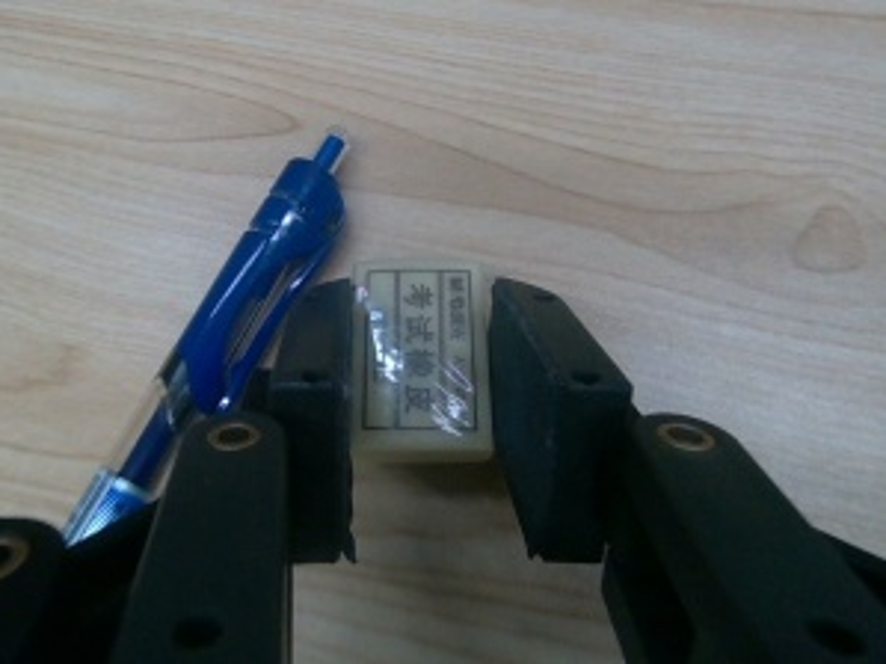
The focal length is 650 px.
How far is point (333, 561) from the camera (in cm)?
7.9
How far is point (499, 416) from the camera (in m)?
0.089
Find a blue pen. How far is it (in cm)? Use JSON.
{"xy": [226, 342], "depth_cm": 11.2}
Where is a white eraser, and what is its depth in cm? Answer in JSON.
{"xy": [419, 363], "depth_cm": 8.8}
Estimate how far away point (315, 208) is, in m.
0.120
